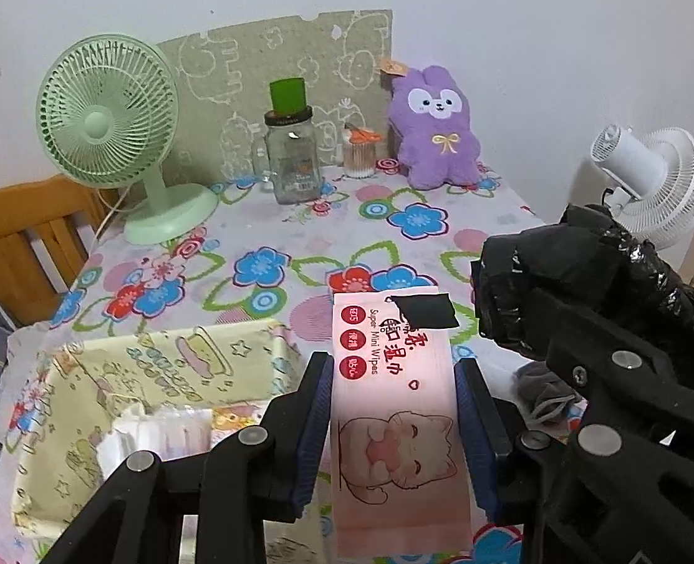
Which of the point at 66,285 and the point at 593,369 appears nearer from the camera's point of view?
the point at 593,369

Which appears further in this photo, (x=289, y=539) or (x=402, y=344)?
(x=289, y=539)

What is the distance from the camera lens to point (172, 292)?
45.1cm

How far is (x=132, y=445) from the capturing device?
24.9 centimetres

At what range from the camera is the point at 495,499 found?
0.204ft

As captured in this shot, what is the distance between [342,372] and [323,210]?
463 mm

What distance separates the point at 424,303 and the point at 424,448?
0.169 ft

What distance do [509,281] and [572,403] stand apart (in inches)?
8.73

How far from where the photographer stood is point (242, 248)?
0.507 meters

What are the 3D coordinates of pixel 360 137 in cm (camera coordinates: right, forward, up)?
(1.8, 57.6, 22.7)

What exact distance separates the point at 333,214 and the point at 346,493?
1.580 feet

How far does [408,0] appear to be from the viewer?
520 millimetres

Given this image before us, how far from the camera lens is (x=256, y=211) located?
58.1 centimetres

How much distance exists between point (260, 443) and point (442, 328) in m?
0.073

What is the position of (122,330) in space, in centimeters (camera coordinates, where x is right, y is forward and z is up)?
(-27.1, 40.3, -5.9)

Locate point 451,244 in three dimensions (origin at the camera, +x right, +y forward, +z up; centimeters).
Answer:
(13.1, 47.0, 4.7)

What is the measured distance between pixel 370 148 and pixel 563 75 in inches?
17.79

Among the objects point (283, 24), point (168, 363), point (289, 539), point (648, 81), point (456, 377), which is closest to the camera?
point (456, 377)

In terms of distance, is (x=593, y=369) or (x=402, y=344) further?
(x=402, y=344)

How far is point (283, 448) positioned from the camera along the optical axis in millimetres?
79

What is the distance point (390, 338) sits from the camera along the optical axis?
127mm

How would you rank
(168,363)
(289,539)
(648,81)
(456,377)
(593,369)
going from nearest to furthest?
(593,369)
(456,377)
(289,539)
(168,363)
(648,81)

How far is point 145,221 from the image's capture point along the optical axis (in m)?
0.562
